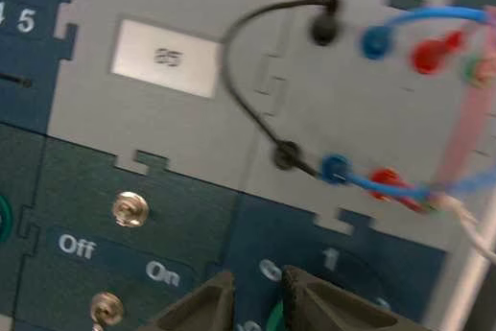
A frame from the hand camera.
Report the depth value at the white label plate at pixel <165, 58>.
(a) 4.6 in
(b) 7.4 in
b
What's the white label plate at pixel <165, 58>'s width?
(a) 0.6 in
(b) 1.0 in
b
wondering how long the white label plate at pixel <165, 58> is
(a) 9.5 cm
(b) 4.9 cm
b
